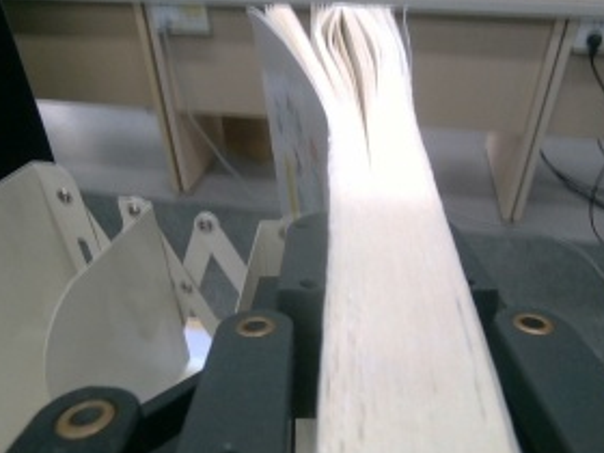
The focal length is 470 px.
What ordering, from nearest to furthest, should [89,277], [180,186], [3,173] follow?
[89,277], [3,173], [180,186]

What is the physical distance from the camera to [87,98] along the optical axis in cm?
161.1

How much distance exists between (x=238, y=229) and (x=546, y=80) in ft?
3.44

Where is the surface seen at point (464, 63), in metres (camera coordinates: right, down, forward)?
(0.466, -0.466, 1.308)

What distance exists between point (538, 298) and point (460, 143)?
929 mm

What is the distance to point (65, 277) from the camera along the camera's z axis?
315 mm

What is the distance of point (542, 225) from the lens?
1569 mm

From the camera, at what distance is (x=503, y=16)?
1.21m

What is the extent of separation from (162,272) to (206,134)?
5.126ft

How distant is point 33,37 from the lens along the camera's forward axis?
1.50 meters

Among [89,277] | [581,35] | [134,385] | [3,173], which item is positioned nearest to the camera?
[89,277]

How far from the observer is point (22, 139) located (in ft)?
4.33

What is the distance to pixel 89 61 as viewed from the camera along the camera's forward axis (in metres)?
1.52

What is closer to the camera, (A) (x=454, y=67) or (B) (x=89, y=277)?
(B) (x=89, y=277)

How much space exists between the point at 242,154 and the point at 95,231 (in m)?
1.69

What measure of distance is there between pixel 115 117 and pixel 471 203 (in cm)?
171.0

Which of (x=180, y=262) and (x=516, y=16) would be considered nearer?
(x=180, y=262)

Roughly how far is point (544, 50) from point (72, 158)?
1.81 m

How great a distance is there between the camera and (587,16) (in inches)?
45.64

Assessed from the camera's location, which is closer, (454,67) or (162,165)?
(454,67)

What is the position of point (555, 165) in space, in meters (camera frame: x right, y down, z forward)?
(1.024, -0.248, 1.833)

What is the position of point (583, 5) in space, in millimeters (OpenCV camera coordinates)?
(720, -566, 1146)

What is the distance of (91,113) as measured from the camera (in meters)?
2.36
